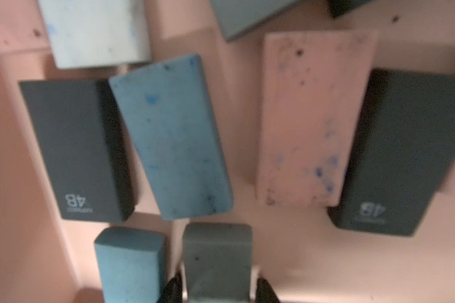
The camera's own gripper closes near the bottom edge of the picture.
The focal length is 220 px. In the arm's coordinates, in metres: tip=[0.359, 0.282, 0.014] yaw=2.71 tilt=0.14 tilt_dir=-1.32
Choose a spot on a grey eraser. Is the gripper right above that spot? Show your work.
Grey eraser: pixel (217, 273)
Spot straight below the gripper: (223, 289)
Error right in the image ≈ -0.002 m
Error up in the image ≈ 0.017 m
Image right, in the arm's axes = (cos(yaw), sin(yaw)) = (cos(2.71), sin(2.71)) = (-0.908, 0.418)
Image up, in the arm's axes = (-sin(yaw), cos(yaw)) = (-0.418, -0.908)
Move = error right * image right + error up * image up = -0.002 * (-0.908, 0.418) + 0.017 * (-0.418, -0.908) = (-0.005, -0.016) m
Goal = tip + move = (0.359, 0.282) + (-0.005, -0.016) = (0.354, 0.266) m
Distance to move = sqrt((-0.005)^2 + (-0.016)^2) = 0.017 m
Lined up (within 0.02 m)? 0.017 < 0.02, so yes
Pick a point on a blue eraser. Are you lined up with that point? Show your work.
Blue eraser: pixel (130, 279)
Spot straight below the gripper: (223, 289)
Error right in the image ≈ -0.036 m
Error up in the image ≈ 0.011 m
Image right, in the arm's axes = (cos(yaw), sin(yaw)) = (cos(2.71), sin(2.71)) = (-0.908, 0.418)
Image up, in the arm's axes = (-sin(yaw), cos(yaw)) = (-0.418, -0.908)
Move = error right * image right + error up * image up = -0.036 * (-0.908, 0.418) + 0.011 * (-0.418, -0.908) = (0.028, -0.025) m
Goal = tip + move = (0.359, 0.282) + (0.028, -0.025) = (0.387, 0.257) m
Distance to move = sqrt(0.028^2 + (-0.025)^2) = 0.038 m
Lined up (within 0.02 m)? 0.038 >= 0.02, so no
